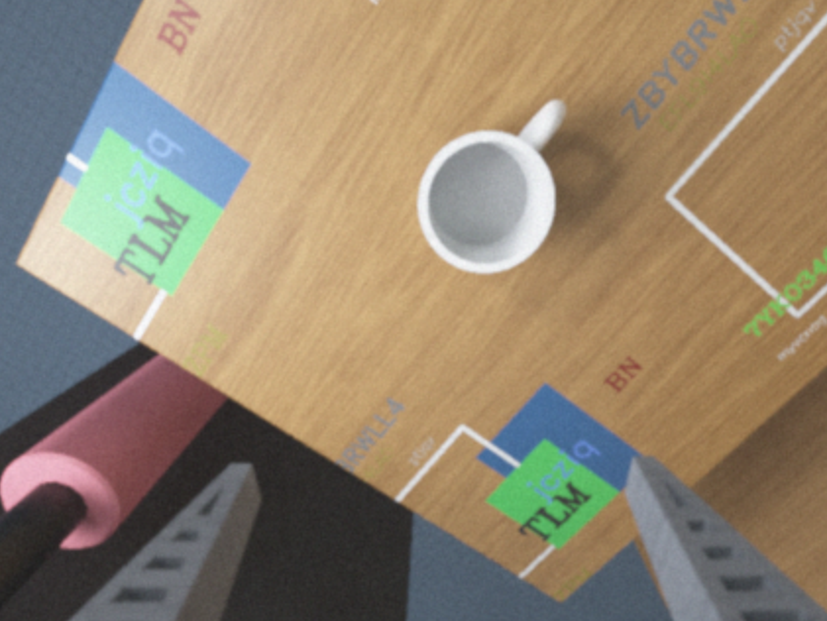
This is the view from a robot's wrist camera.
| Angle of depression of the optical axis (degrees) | 73 degrees |
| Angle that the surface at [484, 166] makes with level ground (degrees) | 0 degrees |
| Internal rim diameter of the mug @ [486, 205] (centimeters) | 6cm |
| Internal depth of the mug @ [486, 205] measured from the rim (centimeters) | 6cm |
